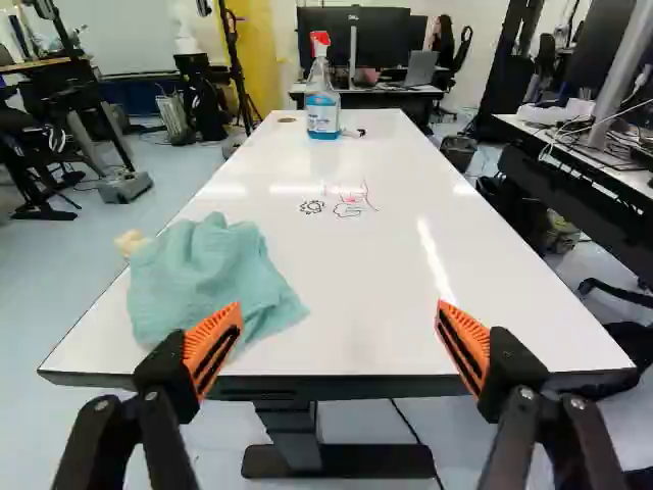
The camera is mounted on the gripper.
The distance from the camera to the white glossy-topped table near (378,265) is 0.33 m.
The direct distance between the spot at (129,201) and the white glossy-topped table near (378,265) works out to 2.54 m.
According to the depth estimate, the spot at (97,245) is 1.60 m from the camera.
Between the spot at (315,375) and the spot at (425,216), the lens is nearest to the spot at (315,375).
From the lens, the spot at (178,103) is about 3.16 m away.
